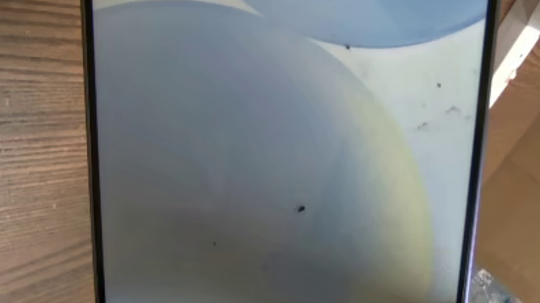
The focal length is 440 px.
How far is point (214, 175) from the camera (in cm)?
8.1
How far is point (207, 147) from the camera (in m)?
0.08
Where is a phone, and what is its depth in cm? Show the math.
Position in the image: (289, 61)
Opposite edges: (91, 191), (478, 191)
Size in pixels = 478 - 91 = 387 px
Actual size ~ 7.2 cm
Distance = focal length * actual size / size in pixels = 440 * 7.2 / 387 = 8.2 cm
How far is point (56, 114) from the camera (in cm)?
20.3
